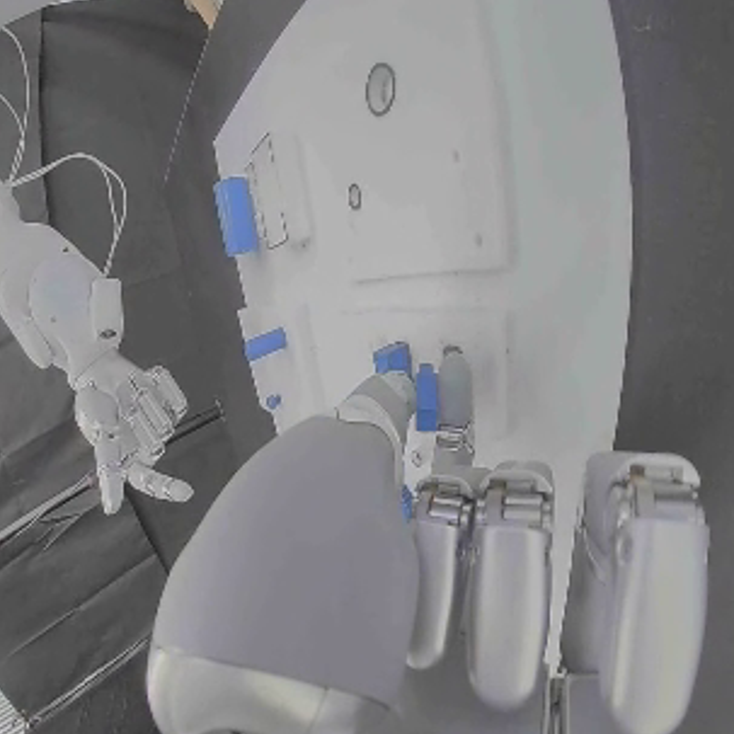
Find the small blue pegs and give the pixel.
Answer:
(427, 391)

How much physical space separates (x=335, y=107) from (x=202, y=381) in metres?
1.09

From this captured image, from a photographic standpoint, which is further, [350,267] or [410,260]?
[350,267]

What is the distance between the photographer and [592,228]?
10.3cm

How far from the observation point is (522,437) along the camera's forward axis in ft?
0.49

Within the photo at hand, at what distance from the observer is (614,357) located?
106 mm

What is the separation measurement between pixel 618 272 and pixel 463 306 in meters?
0.07

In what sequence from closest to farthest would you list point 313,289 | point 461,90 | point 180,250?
point 461,90 → point 313,289 → point 180,250

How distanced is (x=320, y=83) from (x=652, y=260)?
0.20 m

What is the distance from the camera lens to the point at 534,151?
11.2 centimetres

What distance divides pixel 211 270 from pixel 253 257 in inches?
8.40

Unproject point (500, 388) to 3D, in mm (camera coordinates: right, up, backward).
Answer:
(63, -7, -146)

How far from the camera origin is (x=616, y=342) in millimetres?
104

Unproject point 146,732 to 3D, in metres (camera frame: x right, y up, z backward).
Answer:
(-0.688, -0.844, -0.584)

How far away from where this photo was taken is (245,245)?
1.001ft

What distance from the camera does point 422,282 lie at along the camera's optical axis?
0.17m

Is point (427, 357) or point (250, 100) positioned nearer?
point (427, 357)

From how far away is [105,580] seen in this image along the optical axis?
2.660 ft
